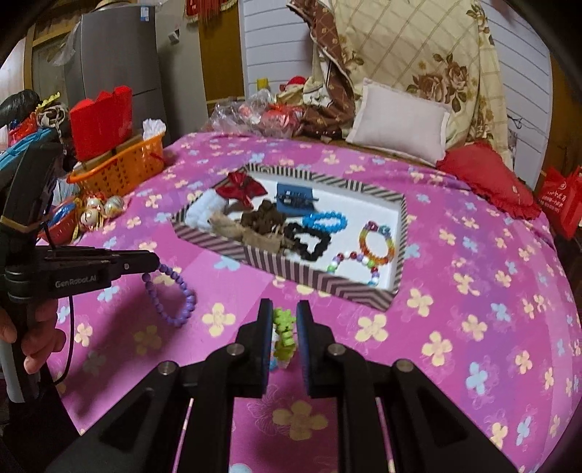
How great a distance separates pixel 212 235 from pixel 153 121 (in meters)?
0.561

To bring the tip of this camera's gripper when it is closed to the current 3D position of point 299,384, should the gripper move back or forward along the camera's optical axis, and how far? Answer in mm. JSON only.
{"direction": "forward", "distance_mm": 45}

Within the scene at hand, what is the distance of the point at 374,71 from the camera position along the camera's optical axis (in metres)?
0.692

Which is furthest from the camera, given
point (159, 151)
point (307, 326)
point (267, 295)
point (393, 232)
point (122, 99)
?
point (159, 151)

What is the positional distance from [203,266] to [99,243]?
27.5 cm

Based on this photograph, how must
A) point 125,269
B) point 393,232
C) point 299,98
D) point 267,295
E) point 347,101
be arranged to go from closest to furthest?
point 125,269 < point 267,295 < point 393,232 < point 347,101 < point 299,98

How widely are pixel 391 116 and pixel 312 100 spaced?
0.345m

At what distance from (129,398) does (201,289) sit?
0.727 feet

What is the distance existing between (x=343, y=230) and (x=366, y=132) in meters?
0.643

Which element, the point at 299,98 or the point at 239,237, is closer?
the point at 239,237

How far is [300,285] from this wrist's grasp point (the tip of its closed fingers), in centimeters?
13.2

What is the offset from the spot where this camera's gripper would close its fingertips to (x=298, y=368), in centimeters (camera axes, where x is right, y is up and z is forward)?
(1.5, -7.5, 5.7)

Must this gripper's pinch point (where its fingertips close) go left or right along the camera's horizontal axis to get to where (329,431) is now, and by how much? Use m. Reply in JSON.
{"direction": "right", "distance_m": 0.040}

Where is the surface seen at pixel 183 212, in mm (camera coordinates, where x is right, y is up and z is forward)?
(-158, 59, 334)

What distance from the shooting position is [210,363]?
0.068 metres

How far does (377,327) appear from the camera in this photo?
8.30 inches

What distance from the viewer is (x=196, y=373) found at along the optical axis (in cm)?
6.5

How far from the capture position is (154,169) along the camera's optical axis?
1.845ft

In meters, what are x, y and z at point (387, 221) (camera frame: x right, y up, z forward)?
(0.180, 0.045, 0.342)

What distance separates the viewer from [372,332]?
0.208 metres

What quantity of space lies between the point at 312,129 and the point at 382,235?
2.267ft

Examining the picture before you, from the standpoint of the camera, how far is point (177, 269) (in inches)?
11.29

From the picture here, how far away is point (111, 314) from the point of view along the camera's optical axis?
0.228m

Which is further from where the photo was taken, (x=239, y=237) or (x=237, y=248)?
(x=239, y=237)

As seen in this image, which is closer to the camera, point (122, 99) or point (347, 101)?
point (122, 99)

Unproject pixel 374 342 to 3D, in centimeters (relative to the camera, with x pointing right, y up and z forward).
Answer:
(9.6, -9.5, 19.9)

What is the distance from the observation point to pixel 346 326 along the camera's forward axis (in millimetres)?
216
